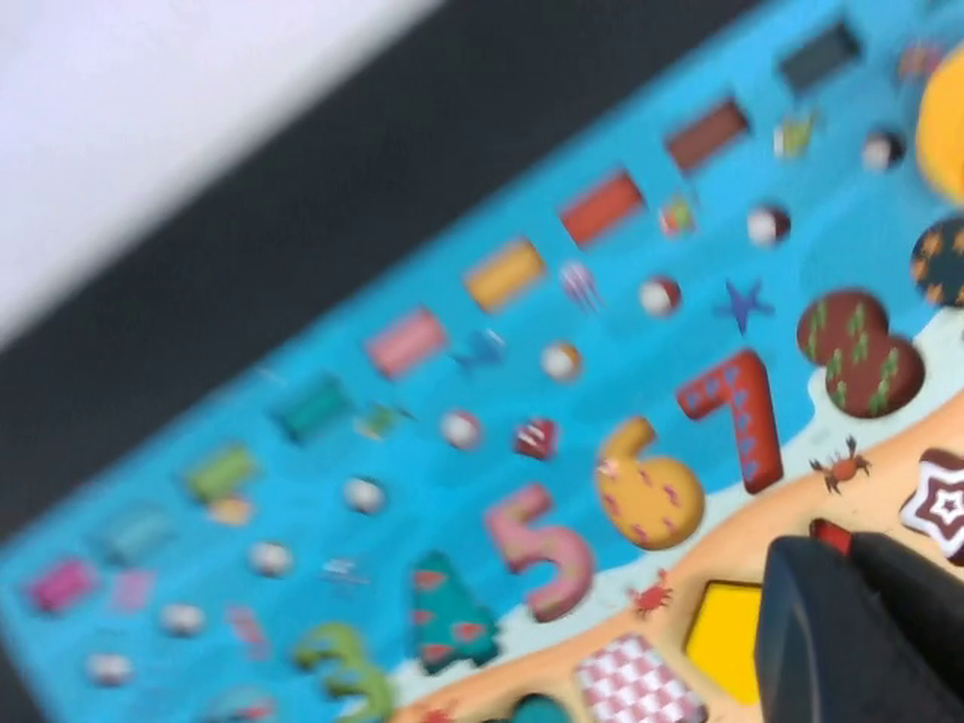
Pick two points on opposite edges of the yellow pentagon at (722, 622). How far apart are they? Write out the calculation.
Actual size ≈ 3.1 cm
Edge pixels: (721, 687), (723, 583)
Size in pixels = √((723 - 721)² + (687 - 583)²) = 104 px
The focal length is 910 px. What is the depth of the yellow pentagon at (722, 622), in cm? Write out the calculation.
Distance = focal length × actual size / size in pixels = 910 × 3.1 / 104 = 27.1 cm
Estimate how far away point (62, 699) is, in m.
0.329
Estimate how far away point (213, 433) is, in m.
0.329
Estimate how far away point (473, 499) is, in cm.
30.2
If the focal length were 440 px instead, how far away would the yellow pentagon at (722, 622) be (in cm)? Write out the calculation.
Distance = focal length × actual size / size in pixels = 440 × 3.1 / 104 = 13.1 cm
